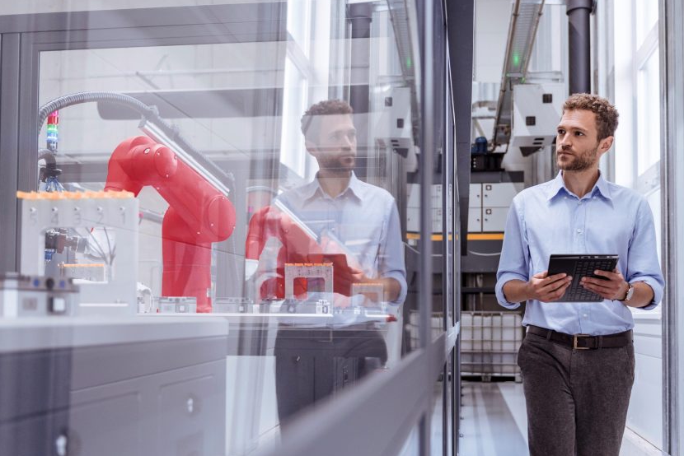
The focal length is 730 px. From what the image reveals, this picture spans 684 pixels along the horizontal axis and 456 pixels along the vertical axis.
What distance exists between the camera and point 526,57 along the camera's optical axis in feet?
21.4

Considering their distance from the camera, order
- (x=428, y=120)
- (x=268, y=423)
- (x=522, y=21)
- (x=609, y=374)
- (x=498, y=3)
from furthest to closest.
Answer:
(x=498, y=3)
(x=522, y=21)
(x=609, y=374)
(x=428, y=120)
(x=268, y=423)

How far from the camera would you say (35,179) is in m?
0.65

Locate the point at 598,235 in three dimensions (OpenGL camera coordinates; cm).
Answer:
(81, -2, -226)

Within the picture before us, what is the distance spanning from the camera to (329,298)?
621 mm

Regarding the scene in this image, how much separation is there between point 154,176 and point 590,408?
1.96m

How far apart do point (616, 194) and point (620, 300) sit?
406 mm

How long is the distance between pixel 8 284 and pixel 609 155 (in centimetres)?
600

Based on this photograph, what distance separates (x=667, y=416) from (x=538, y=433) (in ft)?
5.26

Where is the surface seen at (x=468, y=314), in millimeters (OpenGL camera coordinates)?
(1605, -1092, -9196)

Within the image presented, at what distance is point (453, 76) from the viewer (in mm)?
2345

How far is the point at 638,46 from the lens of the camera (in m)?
5.03

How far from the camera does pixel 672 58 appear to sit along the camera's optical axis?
3.46 m

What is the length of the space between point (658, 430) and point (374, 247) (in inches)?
159

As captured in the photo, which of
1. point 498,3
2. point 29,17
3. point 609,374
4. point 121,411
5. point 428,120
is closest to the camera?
point 121,411

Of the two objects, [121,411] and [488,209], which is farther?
[488,209]

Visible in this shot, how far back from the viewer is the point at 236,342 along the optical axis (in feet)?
1.48

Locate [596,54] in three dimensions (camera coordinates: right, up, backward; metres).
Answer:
(2.24, 1.53, -6.32)

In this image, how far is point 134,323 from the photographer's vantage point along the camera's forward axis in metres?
0.27

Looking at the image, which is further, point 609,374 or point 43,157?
point 609,374

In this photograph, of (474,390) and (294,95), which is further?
(474,390)

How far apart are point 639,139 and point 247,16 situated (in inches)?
198

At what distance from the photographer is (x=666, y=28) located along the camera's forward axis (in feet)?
11.6
